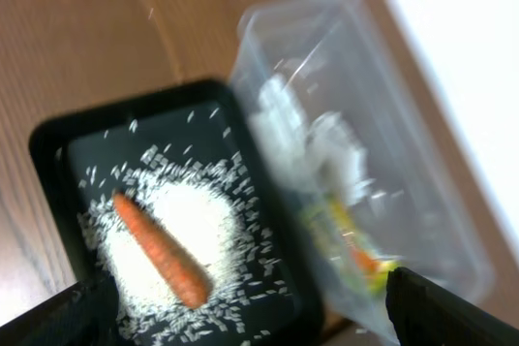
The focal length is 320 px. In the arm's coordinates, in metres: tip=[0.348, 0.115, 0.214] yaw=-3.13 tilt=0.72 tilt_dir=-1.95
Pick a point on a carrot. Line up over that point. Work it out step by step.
Carrot: at (179, 269)
Going straight down, the gripper lands at: (175, 254)
Offset right in the picture ≈ 0.005 m
Offset up in the picture ≈ -0.014 m
Picture right, in the arm's axes = (cos(yaw), sin(yaw)) = (cos(-3.13), sin(-3.13)) = (-1.000, -0.012)
Picture up, in the arm's axes = (-sin(yaw), cos(yaw)) = (0.012, -1.000)
Move = offset right * picture right + offset up * picture up = 0.005 * (-1.000, -0.012) + (-0.014) * (0.012, -1.000) = (-0.005, 0.014) m
Goal = tip + move = (0.348, 0.115) + (-0.005, 0.014) = (0.343, 0.129) m
Distance to move = sqrt((-0.005)^2 + 0.014^2) = 0.015 m
Lined up to begin with (within 0.02 m)? 0.015 < 0.02, so yes
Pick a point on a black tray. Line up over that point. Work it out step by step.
Black tray: at (74, 144)
Going straight down, the gripper lands at: (175, 254)
Offset right in the picture ≈ -0.097 m
Offset up in the picture ≈ 0.099 m
Picture right, in the arm's axes = (cos(yaw), sin(yaw)) = (cos(-3.13), sin(-3.13)) = (-1.000, -0.012)
Picture up, in the arm's axes = (-sin(yaw), cos(yaw)) = (0.012, -1.000)
Move = offset right * picture right + offset up * picture up = -0.097 * (-1.000, -0.012) + 0.099 * (0.012, -1.000) = (0.098, -0.098) m
Goal = tip + move = (0.348, 0.115) + (0.098, -0.098) = (0.446, 0.017) m
Distance to move = sqrt(0.098^2 + (-0.098)^2) = 0.139 m
Lined up to begin with (within 0.02 m)? 0.139 >= 0.02, so no
